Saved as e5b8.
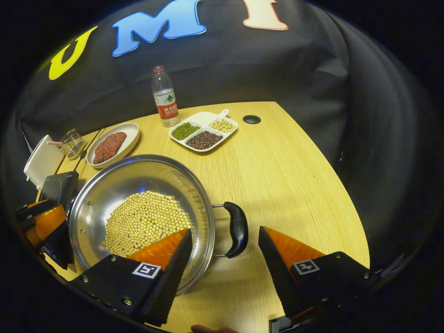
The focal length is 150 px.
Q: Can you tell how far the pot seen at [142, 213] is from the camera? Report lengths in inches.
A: 9.7 in.
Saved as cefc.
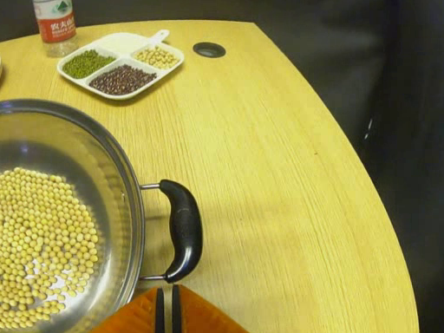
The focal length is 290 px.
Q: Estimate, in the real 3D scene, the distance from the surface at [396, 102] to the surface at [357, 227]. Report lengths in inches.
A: 17.9 in.
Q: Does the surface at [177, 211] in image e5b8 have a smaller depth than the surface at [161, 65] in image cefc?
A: Yep.
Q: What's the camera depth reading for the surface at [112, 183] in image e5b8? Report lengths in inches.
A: 9.5 in.
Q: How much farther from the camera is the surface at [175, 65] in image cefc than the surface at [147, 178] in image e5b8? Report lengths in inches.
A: 3.9 in.
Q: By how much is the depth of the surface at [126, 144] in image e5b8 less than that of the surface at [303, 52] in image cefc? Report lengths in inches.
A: 7.9 in.
